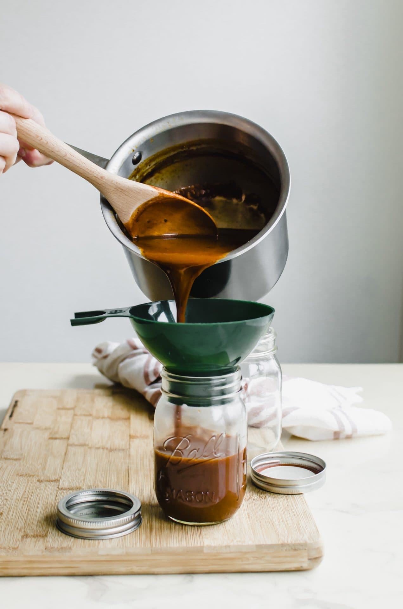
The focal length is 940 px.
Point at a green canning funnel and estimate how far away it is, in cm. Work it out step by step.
Location: (195, 337)
Endpoints: (72, 324), (260, 335)
Size in the image = sqrt((260 - 72)^2 + (335 - 324)^2) = 188 px
Real size ≈ 15.0 cm
Depth = focal length * real size / size in the image = 940 * 15.0 / 188 = 75.0 cm
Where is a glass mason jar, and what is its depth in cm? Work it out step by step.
Location: (200, 448)
Endpoints: (199, 523), (201, 377)
Size in the image = sqrt((201 - 199)^2 + (523 - 377)^2) = 146 px
Real size ≈ 12.0 cm
Depth = focal length * real size / size in the image = 940 * 12.0 / 146 = 77.3 cm
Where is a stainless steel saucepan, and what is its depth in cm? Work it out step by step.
Location: (198, 165)
Endpoints: (165, 117), (260, 297)
Size in the image = sqrt((260 - 165)^2 + (297 - 117)^2) = 204 px
Real size ≈ 19.9 cm
Depth = focal length * real size / size in the image = 940 * 19.9 / 204 = 91.7 cm
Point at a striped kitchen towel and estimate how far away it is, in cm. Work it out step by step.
Location: (297, 396)
Endpoints: (92, 357), (389, 428)
Size in the image = sqrt((389 - 92)^2 + (428 - 357)^2) = 305 px
Real size ≈ 32.7 cm
Depth = focal length * real size / size in the image = 940 * 32.7 / 305 = 100.8 cm
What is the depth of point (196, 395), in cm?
76.9
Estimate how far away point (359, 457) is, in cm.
92.6
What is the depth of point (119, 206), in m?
0.880
